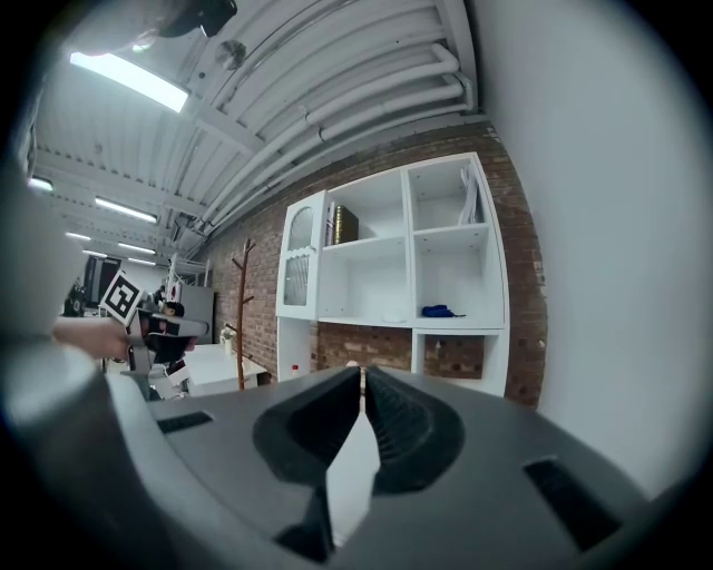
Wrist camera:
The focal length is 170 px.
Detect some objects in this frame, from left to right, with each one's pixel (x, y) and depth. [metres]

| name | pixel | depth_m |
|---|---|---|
| wooden coat rack | [248, 245] | 0.963 |
| dark book | [347, 223] | 0.816 |
| white shelf cabinet | [411, 264] | 0.555 |
| blue cloth | [438, 311] | 0.552 |

